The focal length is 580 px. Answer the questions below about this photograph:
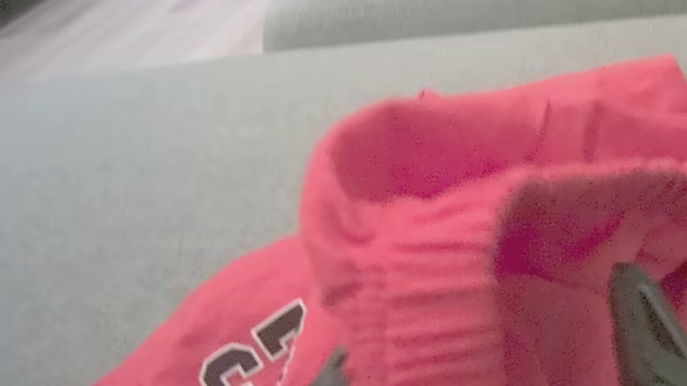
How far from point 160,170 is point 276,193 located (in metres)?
0.082

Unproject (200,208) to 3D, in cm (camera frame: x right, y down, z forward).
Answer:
(-5.9, 0.8, 27.6)

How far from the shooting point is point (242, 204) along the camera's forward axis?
0.266m

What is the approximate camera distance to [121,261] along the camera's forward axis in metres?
0.267

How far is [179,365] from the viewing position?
0.596 feet

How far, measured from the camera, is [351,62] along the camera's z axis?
36.2 centimetres

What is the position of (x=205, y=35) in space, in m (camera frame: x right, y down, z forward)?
(-0.341, -0.406, 1.685)

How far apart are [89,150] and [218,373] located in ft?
0.767

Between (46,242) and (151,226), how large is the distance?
0.058 meters

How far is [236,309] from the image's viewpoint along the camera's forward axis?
18.9 cm

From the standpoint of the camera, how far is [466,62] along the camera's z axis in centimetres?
31.3

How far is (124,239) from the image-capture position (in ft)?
0.916

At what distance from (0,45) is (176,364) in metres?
2.327

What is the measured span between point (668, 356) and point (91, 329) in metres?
0.217

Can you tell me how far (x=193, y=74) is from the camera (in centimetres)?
43.4

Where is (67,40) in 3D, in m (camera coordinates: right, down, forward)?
(-0.795, -0.449, 2.025)

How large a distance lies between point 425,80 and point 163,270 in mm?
154

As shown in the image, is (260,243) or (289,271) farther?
(260,243)

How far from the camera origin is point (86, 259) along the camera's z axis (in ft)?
0.915
